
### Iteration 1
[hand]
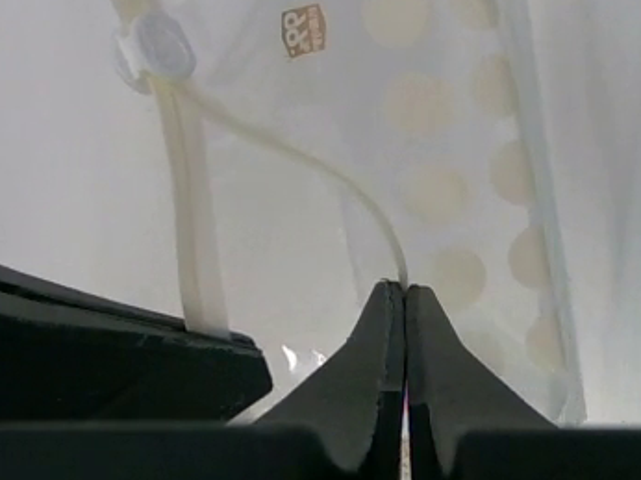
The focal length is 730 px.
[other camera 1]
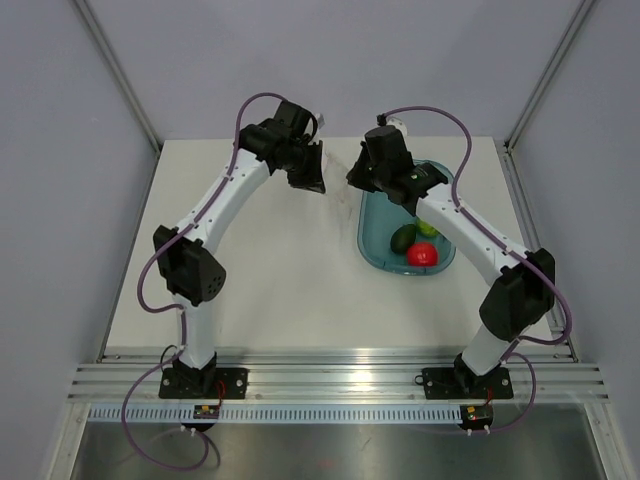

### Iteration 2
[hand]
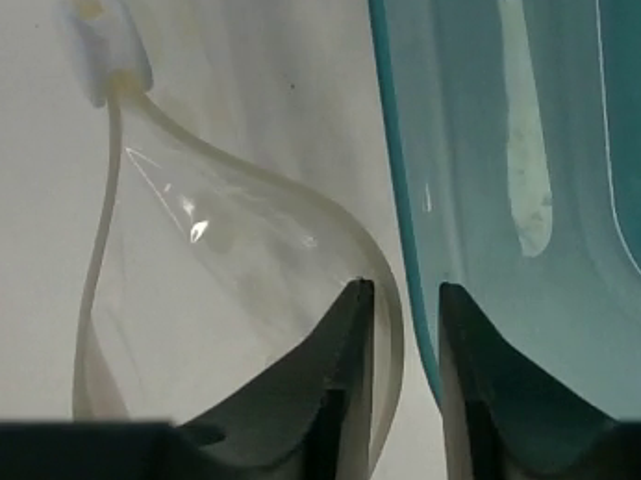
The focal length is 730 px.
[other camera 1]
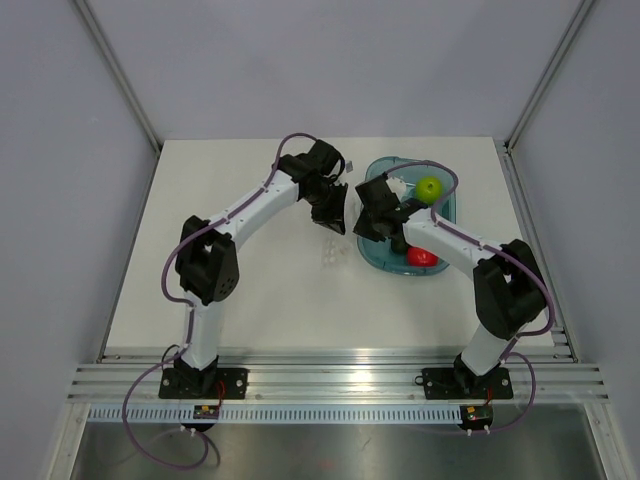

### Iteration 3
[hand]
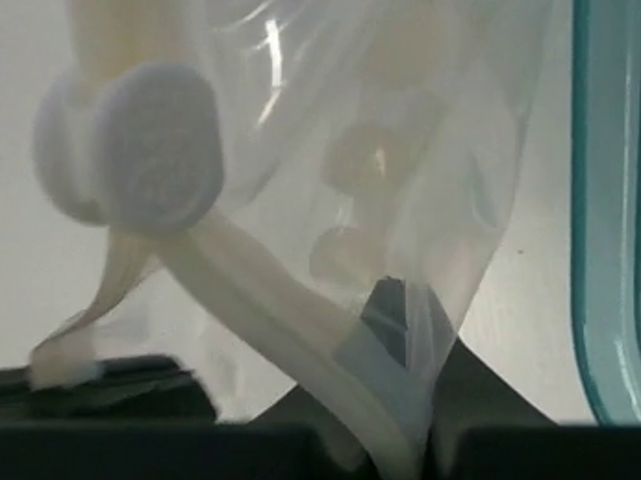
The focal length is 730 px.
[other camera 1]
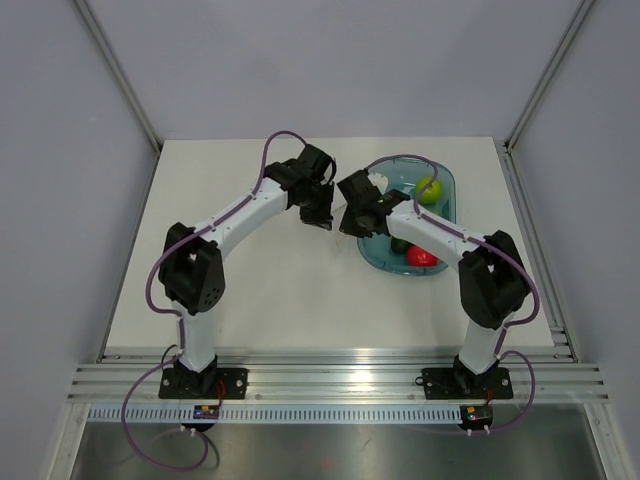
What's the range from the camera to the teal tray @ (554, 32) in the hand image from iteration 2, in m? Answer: I'd say 0.203m.
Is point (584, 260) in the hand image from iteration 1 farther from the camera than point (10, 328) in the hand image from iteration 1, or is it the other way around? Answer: Farther: point (584, 260) in the hand image from iteration 1
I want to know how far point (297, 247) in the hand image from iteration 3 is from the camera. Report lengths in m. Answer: Close to 0.275m.
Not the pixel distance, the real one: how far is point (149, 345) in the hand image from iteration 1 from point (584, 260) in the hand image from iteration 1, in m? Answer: It comes to 0.258m.
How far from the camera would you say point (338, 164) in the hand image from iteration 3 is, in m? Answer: Maybe 0.257m.
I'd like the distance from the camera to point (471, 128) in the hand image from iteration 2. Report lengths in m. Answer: Its depth is about 0.224m.
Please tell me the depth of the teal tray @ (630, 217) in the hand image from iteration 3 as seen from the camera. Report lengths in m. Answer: About 0.219m from the camera.
